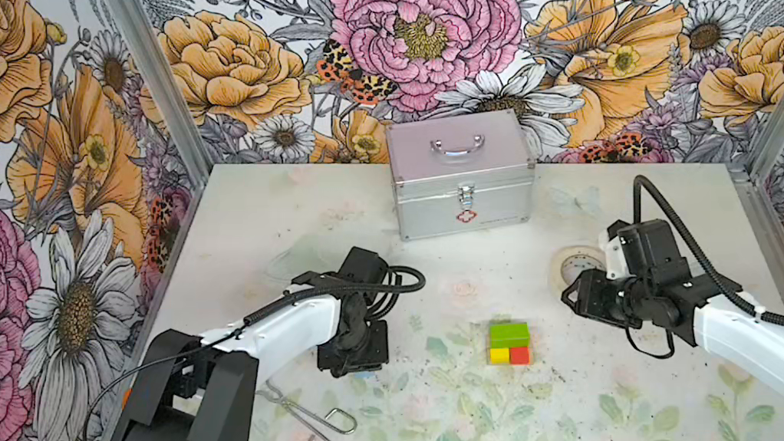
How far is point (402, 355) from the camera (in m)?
0.959
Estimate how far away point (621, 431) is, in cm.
88.7
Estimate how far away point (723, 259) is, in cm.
108.9
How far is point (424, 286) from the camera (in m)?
0.802
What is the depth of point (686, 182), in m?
1.236
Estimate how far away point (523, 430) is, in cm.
88.5
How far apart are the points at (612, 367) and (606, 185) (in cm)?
41.9
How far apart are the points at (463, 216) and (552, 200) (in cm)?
20.8
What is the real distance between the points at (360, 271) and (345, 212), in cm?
40.3
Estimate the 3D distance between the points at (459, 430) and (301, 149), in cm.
67.2
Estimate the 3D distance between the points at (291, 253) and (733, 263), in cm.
83.0
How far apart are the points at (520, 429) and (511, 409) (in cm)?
3.3
